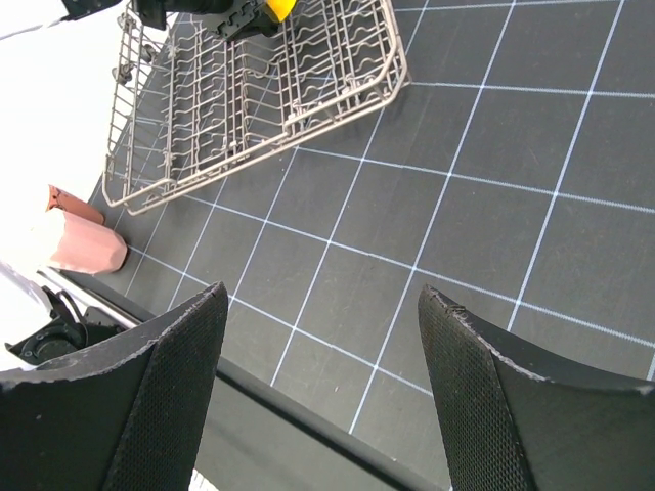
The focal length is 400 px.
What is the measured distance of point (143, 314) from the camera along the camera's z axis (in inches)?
23.48

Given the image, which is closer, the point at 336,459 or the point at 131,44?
the point at 336,459

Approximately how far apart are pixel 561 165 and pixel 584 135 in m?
0.04

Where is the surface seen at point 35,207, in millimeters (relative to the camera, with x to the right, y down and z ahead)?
(-475, -61, 641)

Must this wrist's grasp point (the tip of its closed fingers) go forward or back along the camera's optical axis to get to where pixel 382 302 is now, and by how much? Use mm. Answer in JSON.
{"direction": "forward", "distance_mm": 275}

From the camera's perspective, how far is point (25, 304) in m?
0.44

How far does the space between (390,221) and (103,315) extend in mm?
479

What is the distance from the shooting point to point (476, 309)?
0.38 meters

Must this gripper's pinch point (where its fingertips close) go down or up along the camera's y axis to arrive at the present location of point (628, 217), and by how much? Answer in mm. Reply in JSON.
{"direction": "up", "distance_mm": 42}

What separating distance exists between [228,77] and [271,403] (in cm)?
50.1

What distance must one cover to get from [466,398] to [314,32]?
0.60 meters

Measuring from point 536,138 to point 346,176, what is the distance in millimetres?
210

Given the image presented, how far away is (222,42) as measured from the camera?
2.231 feet

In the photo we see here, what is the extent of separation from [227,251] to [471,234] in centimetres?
31.9

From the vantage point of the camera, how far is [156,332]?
0.316 feet

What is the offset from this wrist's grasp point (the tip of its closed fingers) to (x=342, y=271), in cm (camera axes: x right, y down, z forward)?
(1.8, 1.2, 30.8)

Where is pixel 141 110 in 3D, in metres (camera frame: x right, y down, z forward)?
(-0.352, -0.252, 0.748)

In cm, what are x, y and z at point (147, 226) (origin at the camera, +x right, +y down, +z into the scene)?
(-29.4, -3.0, 64.7)

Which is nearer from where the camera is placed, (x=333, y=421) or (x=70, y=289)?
(x=333, y=421)

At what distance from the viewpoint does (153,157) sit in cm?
69.1

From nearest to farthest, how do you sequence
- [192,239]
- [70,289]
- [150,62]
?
[192,239], [70,289], [150,62]

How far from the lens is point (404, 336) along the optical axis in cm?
40.4

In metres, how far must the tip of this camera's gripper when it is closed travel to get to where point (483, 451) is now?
0.08

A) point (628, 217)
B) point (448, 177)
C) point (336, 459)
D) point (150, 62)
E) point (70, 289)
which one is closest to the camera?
point (628, 217)

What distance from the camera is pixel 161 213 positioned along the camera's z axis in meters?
0.64

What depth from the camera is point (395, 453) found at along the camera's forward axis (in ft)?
1.23
